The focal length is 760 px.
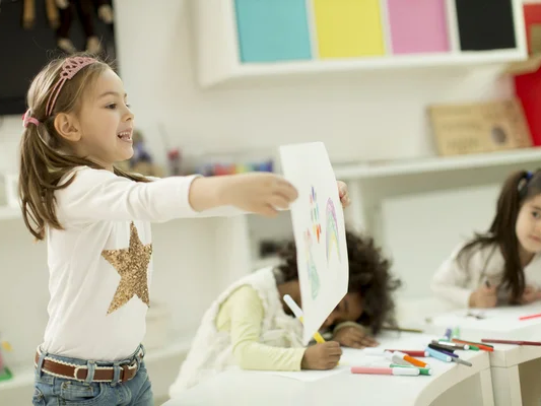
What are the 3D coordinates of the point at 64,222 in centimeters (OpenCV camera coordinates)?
(-34, 3, 126)

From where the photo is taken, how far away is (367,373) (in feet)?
4.74

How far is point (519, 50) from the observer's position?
130 inches

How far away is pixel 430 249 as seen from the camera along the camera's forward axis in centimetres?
342

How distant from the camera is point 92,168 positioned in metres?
1.22

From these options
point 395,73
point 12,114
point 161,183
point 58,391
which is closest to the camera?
point 161,183

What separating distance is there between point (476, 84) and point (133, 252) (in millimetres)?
2650

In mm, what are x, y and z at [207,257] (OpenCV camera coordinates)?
(-254, 219, 3047)

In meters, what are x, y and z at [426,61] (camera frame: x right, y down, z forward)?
(0.64, -0.58, 3.08)

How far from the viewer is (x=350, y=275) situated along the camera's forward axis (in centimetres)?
184

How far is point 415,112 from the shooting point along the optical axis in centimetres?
348

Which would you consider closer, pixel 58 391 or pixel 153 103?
pixel 58 391

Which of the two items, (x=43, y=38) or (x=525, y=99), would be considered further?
(x=525, y=99)

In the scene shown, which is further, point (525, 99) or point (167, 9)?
point (525, 99)

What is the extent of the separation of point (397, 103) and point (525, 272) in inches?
55.7

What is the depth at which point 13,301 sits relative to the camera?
8.94 feet

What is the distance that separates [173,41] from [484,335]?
182 centimetres

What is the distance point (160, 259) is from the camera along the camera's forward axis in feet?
9.72

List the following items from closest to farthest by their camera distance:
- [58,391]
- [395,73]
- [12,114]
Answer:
1. [58,391]
2. [12,114]
3. [395,73]

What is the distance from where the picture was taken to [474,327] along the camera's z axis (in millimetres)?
1781

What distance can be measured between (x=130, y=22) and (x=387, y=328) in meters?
1.70

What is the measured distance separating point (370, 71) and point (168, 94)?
0.82m

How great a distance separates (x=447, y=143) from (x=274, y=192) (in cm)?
259
